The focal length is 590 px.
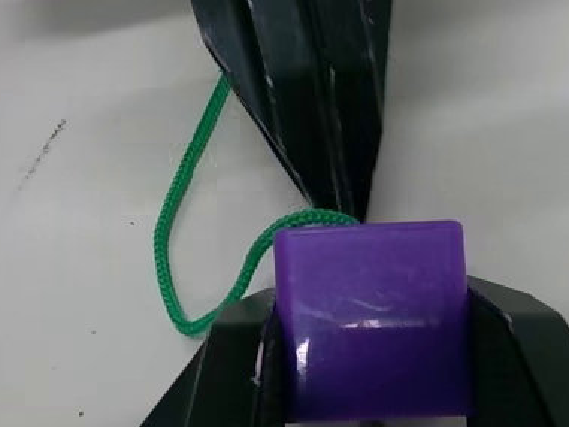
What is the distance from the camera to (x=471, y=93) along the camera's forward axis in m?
0.12

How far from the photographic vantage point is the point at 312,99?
9.6 centimetres

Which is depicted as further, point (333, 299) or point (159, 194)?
point (159, 194)

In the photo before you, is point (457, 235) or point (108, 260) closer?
point (457, 235)

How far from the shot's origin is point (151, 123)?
0.13 metres

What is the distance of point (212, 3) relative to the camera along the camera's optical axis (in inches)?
3.80

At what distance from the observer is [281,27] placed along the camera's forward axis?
3.76 inches

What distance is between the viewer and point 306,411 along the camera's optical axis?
0.264 feet

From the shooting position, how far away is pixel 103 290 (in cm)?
11.2

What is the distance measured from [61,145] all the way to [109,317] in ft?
0.13

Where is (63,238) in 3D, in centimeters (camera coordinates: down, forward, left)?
(0.5, 11.7, 4.4)

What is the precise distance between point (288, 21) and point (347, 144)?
21 millimetres

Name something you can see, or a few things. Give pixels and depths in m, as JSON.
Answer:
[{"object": "purple block", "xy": [372, 314], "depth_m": 0.082}]

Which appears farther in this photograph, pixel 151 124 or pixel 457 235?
pixel 151 124

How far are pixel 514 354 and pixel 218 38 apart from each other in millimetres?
65

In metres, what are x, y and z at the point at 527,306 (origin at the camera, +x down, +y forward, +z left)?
(0.012, 0.075, -0.032)

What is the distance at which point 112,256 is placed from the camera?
0.12 meters

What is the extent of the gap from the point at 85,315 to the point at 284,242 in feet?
0.15
